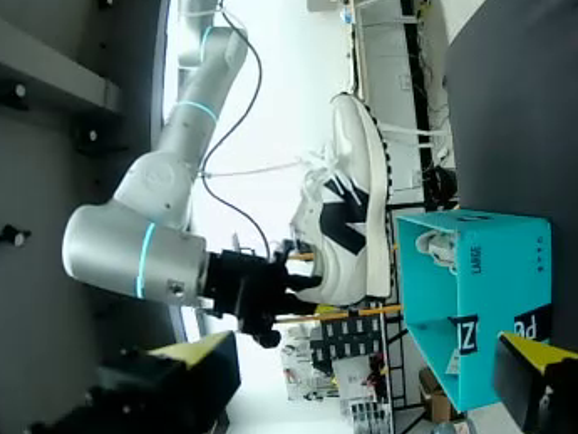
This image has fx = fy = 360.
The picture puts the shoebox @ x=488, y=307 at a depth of 41.4 centimeters.
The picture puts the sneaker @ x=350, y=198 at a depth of 43.7 centimeters.
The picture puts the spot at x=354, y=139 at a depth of 43.4 centimeters.
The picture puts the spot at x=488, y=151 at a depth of 58.8 centimeters.
